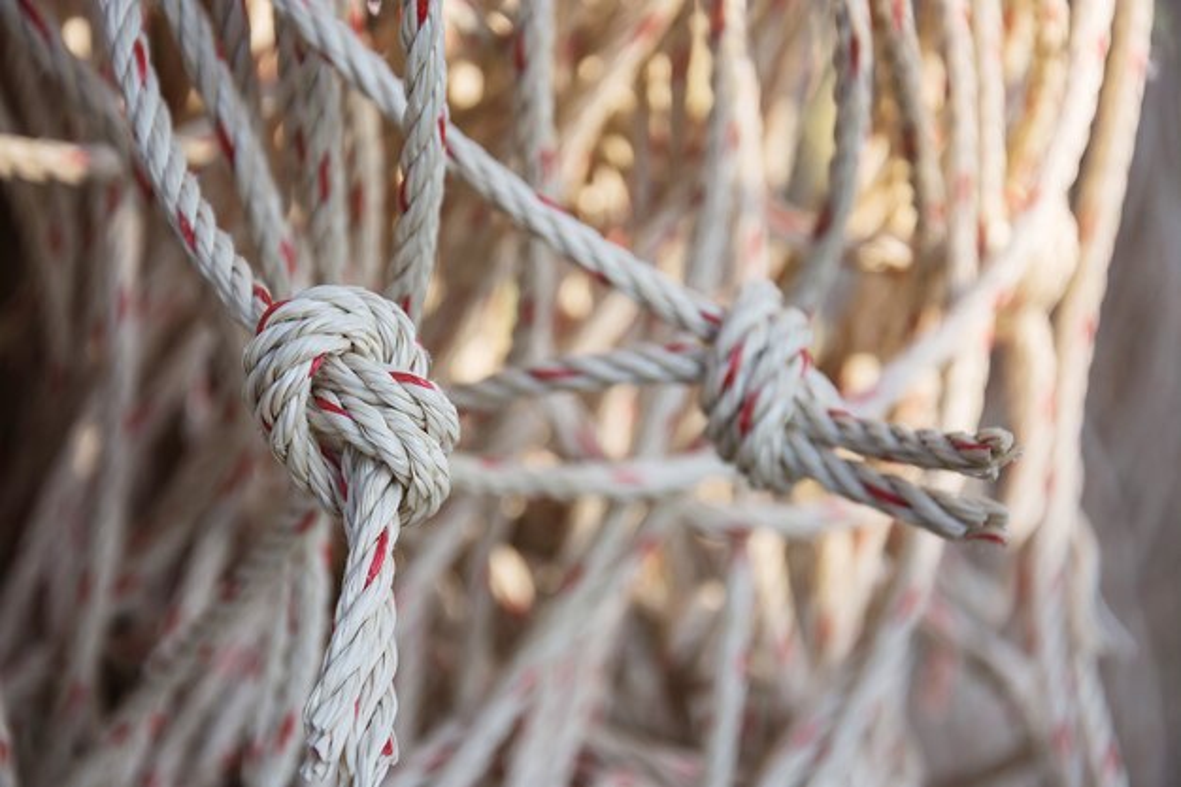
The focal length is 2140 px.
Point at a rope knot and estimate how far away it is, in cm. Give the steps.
Position in the image: (349, 395)
Endpoints: (272, 306), (442, 502)
Size in pixels = √((442 − 272)² + (502 − 306)²) = 259 px
Physical size ≈ 5.0 cm
Distance = focal length × physical size / size in pixels = 2140 × 5.0 / 259 = 41.3 cm
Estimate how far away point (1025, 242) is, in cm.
58.0
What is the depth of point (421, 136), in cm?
43.6
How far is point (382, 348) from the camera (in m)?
0.418
